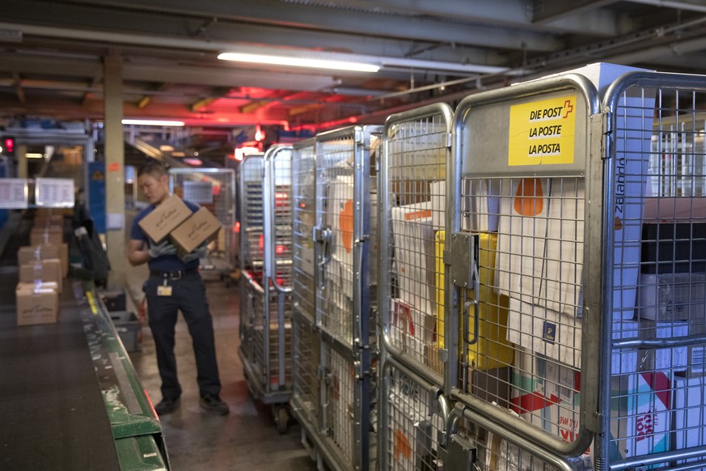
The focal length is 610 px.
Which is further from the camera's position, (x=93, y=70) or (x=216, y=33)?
(x=93, y=70)

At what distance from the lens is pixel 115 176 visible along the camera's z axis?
8.13 meters

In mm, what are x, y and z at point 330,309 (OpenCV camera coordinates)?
(-126, 412, 3402)

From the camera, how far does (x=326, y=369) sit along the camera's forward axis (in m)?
3.53

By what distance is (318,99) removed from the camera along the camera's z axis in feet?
39.4

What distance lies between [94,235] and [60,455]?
6.07m

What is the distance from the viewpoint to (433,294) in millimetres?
2244

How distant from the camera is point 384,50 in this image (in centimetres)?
741

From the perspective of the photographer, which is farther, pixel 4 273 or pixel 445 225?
pixel 4 273

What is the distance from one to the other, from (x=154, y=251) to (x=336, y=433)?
2054 mm

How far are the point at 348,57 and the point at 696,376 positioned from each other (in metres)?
5.85

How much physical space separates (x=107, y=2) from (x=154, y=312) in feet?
9.40

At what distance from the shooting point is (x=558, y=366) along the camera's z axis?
1.69 metres

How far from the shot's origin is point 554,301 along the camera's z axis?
5.28 feet

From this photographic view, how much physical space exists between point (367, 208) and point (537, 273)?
125 centimetres

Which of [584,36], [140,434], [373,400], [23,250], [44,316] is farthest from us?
[584,36]

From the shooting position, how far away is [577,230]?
1.56 metres

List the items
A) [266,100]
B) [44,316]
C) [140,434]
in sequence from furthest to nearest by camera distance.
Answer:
[266,100], [44,316], [140,434]

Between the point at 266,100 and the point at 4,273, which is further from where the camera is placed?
the point at 266,100

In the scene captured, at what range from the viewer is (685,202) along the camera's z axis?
1817 mm

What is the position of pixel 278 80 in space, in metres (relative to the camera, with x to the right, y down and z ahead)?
(-1.14, -2.38, 9.39)

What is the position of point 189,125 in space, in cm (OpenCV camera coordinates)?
(-402, -269, 1502)

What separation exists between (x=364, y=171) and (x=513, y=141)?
3.83 feet
